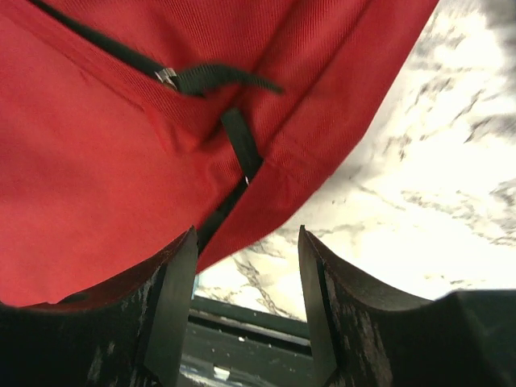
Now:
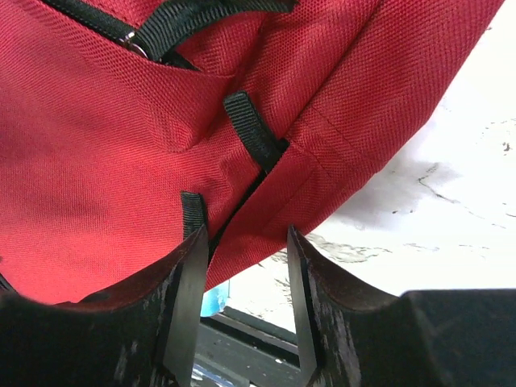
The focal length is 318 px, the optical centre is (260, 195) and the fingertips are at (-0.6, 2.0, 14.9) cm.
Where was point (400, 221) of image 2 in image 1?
[337, 208]
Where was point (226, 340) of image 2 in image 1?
[192, 328]
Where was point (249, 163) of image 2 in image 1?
[235, 167]
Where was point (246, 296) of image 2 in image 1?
[211, 282]
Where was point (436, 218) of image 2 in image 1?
[361, 205]
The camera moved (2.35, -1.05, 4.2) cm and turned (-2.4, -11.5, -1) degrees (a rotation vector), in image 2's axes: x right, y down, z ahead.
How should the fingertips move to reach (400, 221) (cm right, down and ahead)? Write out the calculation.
Same point in image 1: (337, 208)
Lens distortion: small
With the camera's turn undone = (337, 208) rotated by (2.4, 11.5, 1) degrees = (409, 197)
Shift in y = 197 - 221 = -24 px
Pixels from centre = 197 - 195 = 2 px
Depth = (focal length · move down - pixels from centre · move ahead) / shift = (318 · (-1.05) - 2 · 4.2) / (-24) = (-333.9 - 8.4) / (-24) = -342.3 / (-24) = 14.3 cm
Right of the camera = (x - centre x) · depth / focal length = (400 - 260) · 14.3 / 318 = 6.3 cm
Down from the camera = (y - centre y) · depth / focal length = (221 - 195) · 14.3 / 318 = 1.2 cm
From the fingertips = (right, down, depth) - fingertips = (6.3, 1.2, 14.3) - (-0.6, 2.0, 14.9) = (6.9, -0.8, -0.6) cm
Between the fingers? no
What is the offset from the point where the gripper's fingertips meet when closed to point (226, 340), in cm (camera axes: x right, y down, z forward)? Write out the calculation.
Same point in image 1: (192, 328)
Lens distortion: small
With the camera's turn undone = (192, 328) rotated by (2.4, 11.5, 1) degrees = (255, 309)
Shift in y = 309 - 340 = -31 px
Pixels from centre = 309 - 195 = 114 px
Depth = (focal length · move down - pixels from centre · move ahead) / shift = (318 · (-1.05) - 114 · 4.2) / (-31) = (-333.9 - 478.8) / (-31) = -812.7 / (-31) = 26.2 cm
Right of the camera ≈ -2.8 cm
Down from the camera ≈ 12.1 cm
From the fingertips = (right, down, depth) - fingertips = (-2.8, 12.1, 26.2) - (-0.6, 2.0, 14.9) = (-2.2, 10.1, 11.3) cm
Between the fingers? no
